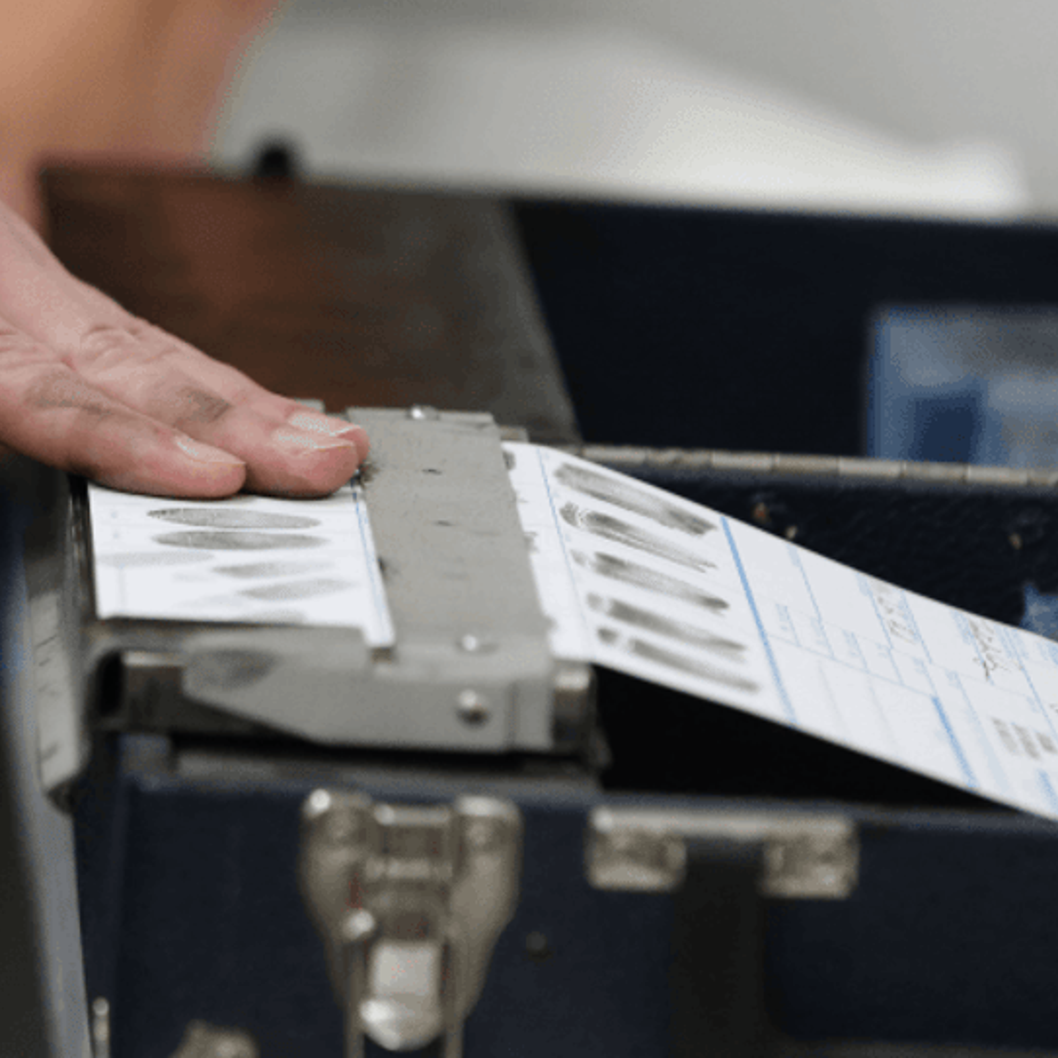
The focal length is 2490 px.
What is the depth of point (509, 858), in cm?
43.1
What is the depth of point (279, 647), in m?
0.438
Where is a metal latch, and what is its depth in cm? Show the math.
Location: (679, 829)
Endpoints: (587, 844), (856, 854)
Size in the image = sqrt((856 - 587)**2 + (854 - 844)**2) = 269 px
Actual size ~ 4.7 cm
Depth = focal length * actual size / size in the image = 2490 * 4.7 / 269 = 43.5 cm
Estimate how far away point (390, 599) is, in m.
0.455
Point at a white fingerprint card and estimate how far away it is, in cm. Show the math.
Location: (238, 560)
Endpoints: (94, 548), (378, 571)
Size in the image = sqrt((378 - 94)**2 + (571 - 548)**2) = 285 px
Actual size ~ 5.3 cm
Depth = focal length * actual size / size in the image = 2490 * 5.3 / 285 = 46.3 cm
